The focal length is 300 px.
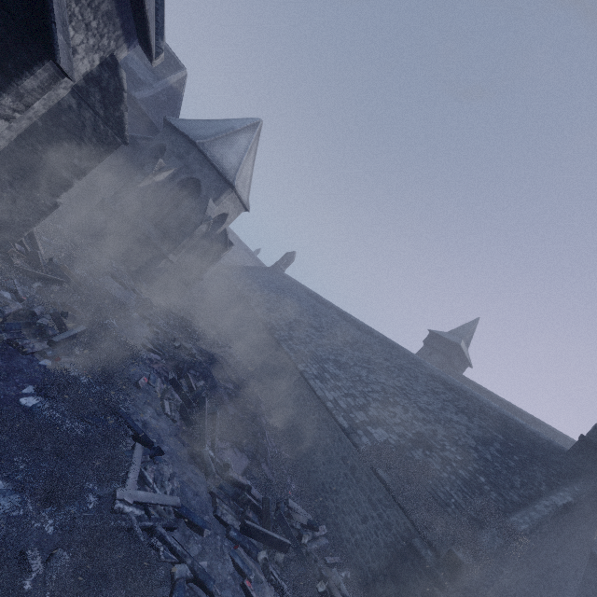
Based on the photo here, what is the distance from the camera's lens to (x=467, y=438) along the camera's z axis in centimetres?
1316

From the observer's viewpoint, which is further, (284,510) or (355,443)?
(355,443)

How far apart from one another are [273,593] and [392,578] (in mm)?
4094

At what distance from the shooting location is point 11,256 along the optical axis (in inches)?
327

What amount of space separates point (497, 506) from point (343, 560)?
5433 millimetres

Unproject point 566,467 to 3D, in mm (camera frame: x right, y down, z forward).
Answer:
(10816, 6828, 12039)

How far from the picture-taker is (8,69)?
3.87 metres

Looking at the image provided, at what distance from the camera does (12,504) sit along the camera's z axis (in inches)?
161

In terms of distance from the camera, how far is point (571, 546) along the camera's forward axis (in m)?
11.8

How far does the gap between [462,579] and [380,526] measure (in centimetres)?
253

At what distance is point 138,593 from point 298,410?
1189 centimetres

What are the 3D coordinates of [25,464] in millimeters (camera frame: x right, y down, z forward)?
(-4149, 2518, 4539)

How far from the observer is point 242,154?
17.8 meters

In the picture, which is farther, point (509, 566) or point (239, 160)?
point (239, 160)

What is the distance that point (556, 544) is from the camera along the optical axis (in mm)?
11023

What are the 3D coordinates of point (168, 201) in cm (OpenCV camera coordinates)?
(-717, -532, 1644)

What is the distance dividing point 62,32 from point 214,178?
42.1ft

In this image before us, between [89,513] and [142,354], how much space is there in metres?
6.01

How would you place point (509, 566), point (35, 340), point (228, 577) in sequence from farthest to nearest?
point (509, 566)
point (35, 340)
point (228, 577)

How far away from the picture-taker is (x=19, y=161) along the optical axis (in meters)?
7.51

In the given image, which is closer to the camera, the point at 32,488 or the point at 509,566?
the point at 32,488

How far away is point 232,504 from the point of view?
7617 millimetres

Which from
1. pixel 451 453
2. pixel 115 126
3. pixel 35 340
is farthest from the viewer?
pixel 451 453
